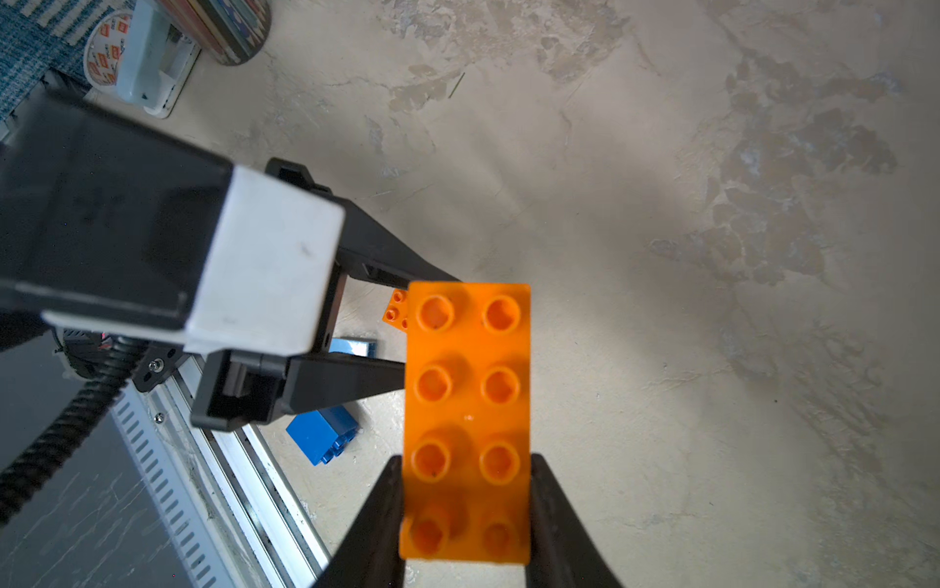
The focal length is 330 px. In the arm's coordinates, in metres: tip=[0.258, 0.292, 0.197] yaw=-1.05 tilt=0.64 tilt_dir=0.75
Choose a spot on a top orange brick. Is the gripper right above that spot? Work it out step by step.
Top orange brick: pixel (468, 387)
Spot straight below the gripper: (466, 480)
Error right in the picture ≈ 0.003 m
Error up in the picture ≈ 0.026 m
Picture right, in the arm's axes = (cos(yaw), sin(yaw)) = (cos(-1.05), sin(-1.05)) = (0.498, -0.867)
Picture up, in the arm's axes = (-sin(yaw), cos(yaw)) = (0.867, 0.498)
Move = error right · picture right + error up · picture up = 0.003 · (0.498, -0.867) + 0.026 · (0.867, 0.498) = (0.024, 0.010) m
New position = tip + move = (0.258, 0.292) + (0.024, 0.010) = (0.282, 0.302) m
Distance to move = √(0.024² + 0.010²) = 0.026 m
Lined up (within 0.02 m)? 0.026 ≥ 0.02, so no
